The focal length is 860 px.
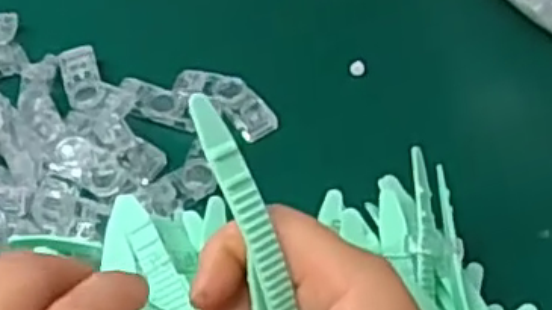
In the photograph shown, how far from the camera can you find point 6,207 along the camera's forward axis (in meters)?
0.394

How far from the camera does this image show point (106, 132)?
42.0cm

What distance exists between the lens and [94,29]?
1.665ft

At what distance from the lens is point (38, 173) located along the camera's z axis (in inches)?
16.10

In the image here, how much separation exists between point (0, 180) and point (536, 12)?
0.304 meters

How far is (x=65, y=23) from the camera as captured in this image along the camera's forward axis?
19.90 inches

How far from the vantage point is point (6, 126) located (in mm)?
422

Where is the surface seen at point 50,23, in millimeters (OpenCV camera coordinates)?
(-133, -78, 503)

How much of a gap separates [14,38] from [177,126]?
11.5 centimetres

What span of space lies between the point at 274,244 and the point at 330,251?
0.018 metres

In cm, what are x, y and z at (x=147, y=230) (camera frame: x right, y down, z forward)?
(-5.3, 3.1, 35.1)

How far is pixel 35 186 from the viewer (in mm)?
404

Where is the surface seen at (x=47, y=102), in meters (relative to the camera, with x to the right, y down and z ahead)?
(-0.119, -0.028, 0.441)

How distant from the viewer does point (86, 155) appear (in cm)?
41.4

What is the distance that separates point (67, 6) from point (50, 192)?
0.519 ft

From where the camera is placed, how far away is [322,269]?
0.274 metres
